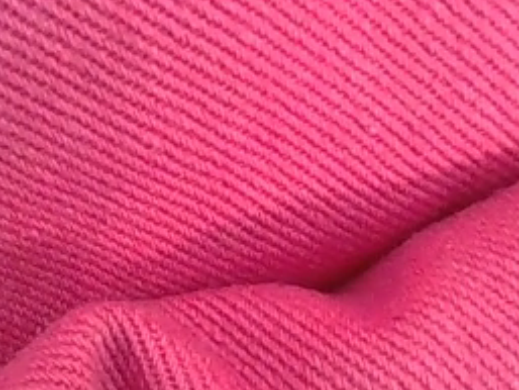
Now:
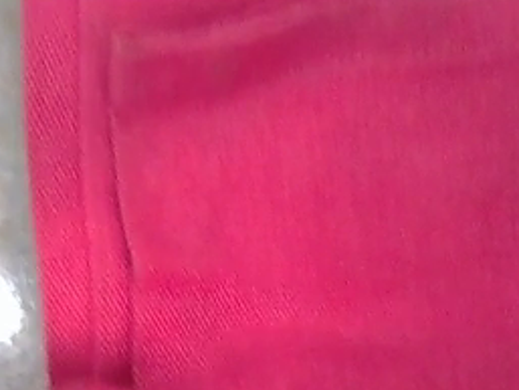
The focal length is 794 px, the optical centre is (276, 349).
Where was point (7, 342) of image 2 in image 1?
out of view
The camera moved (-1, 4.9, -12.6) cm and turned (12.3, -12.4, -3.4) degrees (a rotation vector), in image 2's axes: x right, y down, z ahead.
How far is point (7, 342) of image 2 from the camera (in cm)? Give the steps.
Same point in image 1: out of view, so can't triangulate
Depth by eye ≈ 22.9 cm
